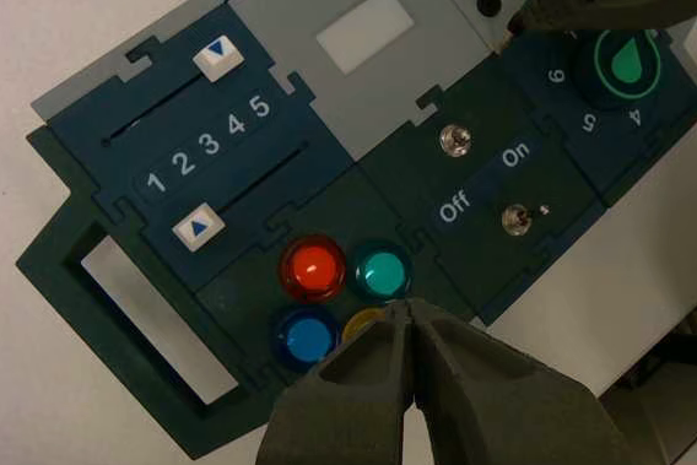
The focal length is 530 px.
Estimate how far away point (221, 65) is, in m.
0.237
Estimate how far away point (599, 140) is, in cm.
29.7
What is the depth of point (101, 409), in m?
0.306
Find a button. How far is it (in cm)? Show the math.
Pixel: (312, 268)
Opposite edges: (312, 234), (312, 302)
Size in the image = 302 - 234 = 68 px
Actual size ≈ 3.1 cm
Depth = focal length · actual size / size in the image = 530 · 3.1 / 68 = 24.2 cm
